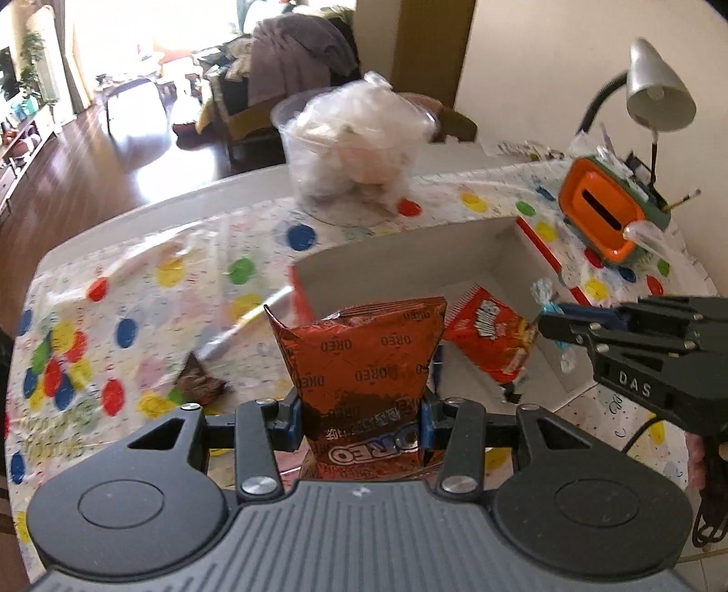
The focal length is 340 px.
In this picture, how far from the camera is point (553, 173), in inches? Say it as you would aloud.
Twenty-five inches
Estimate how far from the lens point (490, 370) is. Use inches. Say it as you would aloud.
Thirteen inches
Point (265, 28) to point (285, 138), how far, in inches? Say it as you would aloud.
Sixty-six inches
